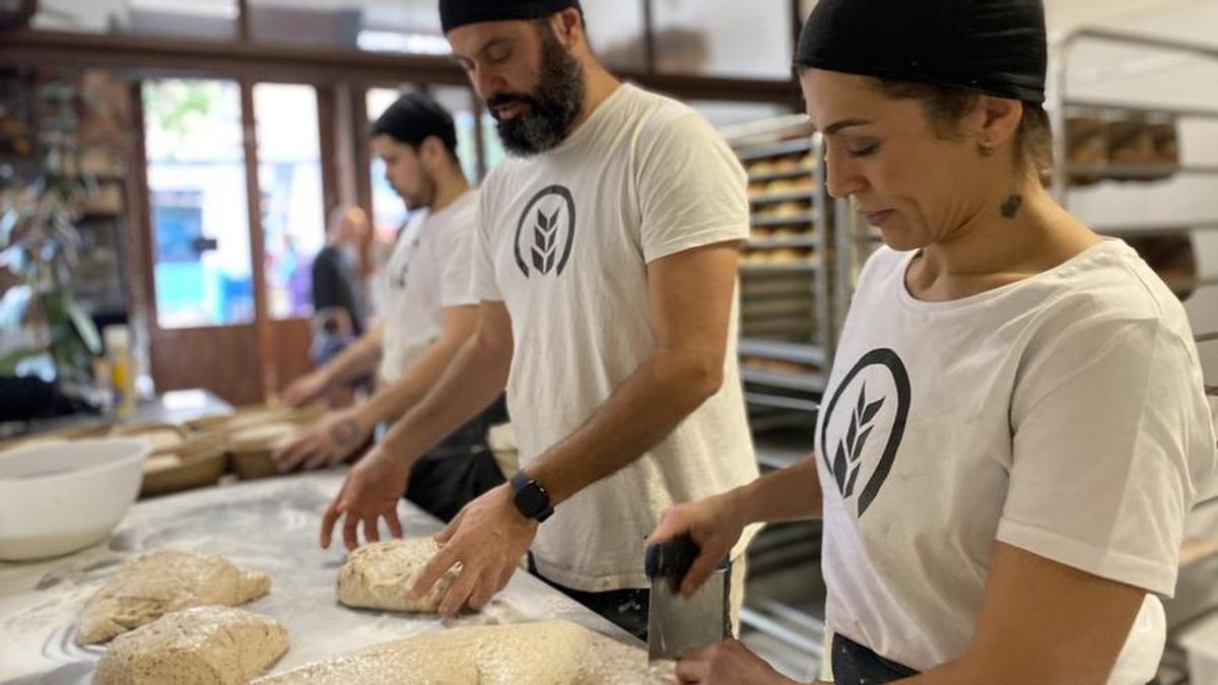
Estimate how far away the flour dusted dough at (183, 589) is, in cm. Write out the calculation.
Edge pixels: (74, 632), (269, 578)
Physical span ≈ 26.2 cm
Apparent span = √((269 - 74)² + (632 - 578)²) = 202 px
Focal length ≈ 910 px
Distance = focal length · physical span / apparent span = 910 · 26.2 / 202 = 118.0 cm
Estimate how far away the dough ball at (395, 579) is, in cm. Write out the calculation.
Edge pixels: (337, 574), (456, 574)
Physical span ≈ 15.2 cm
Apparent span = 456 - 337 = 119 px
Distance = focal length · physical span / apparent span = 910 · 15.2 / 119 = 116.2 cm
